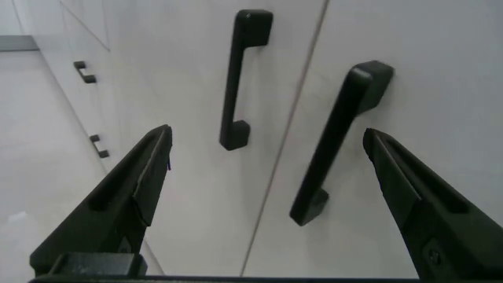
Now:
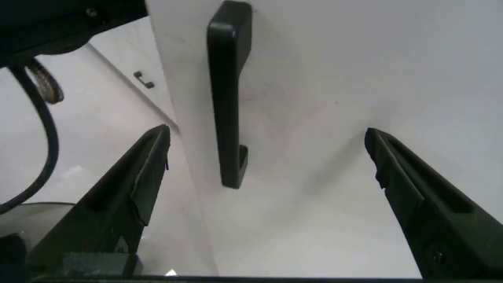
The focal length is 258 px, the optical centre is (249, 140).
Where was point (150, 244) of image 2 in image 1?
out of view
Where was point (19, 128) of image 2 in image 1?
out of view
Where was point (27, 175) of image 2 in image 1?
out of view
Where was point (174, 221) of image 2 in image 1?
out of view
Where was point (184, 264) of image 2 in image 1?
out of view
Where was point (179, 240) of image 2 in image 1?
out of view
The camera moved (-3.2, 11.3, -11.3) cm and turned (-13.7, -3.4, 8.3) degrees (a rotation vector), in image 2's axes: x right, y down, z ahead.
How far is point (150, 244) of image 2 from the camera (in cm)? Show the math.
In image 1: out of view, so can't triangulate
Depth by eye ≈ 73.0 cm
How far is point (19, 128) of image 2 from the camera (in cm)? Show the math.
In image 1: out of view, so can't triangulate
Depth by eye ≈ 101.4 cm
